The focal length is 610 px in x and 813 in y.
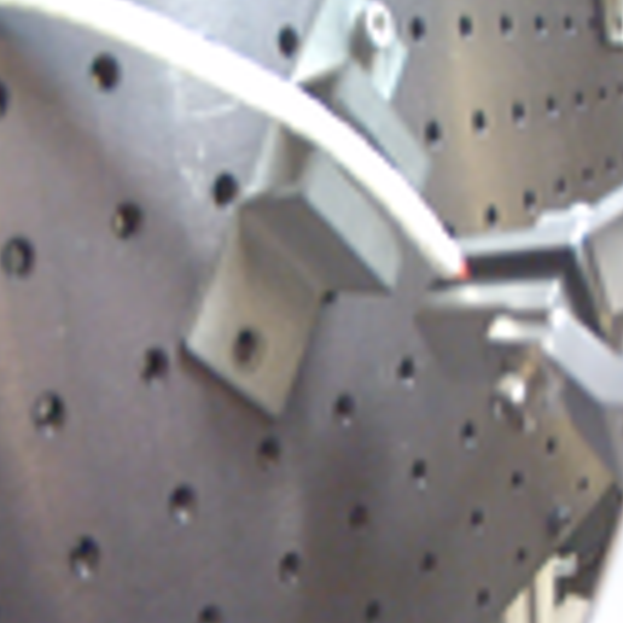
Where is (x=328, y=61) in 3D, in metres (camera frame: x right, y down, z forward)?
(0.005, -0.050, 0.157)

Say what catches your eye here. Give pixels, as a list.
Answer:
- held cable (200, 61)

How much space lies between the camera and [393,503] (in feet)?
0.588

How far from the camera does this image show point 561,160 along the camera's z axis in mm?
234

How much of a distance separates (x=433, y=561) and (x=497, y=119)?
0.384ft

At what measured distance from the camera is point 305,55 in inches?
6.00

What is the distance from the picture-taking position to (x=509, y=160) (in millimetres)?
211

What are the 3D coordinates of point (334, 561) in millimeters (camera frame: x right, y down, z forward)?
(6, 53, 166)

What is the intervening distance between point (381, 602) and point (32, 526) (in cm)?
10.6

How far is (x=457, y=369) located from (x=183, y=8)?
0.088 m

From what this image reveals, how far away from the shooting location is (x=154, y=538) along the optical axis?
0.134 m

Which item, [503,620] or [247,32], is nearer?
[247,32]

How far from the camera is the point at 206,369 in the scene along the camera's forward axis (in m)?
0.142

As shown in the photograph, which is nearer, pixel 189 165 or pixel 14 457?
pixel 14 457

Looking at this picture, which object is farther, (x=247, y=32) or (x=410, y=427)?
(x=410, y=427)

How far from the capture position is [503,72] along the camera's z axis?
8.22 inches

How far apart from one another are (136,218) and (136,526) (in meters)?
0.053

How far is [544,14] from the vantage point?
8.92 inches
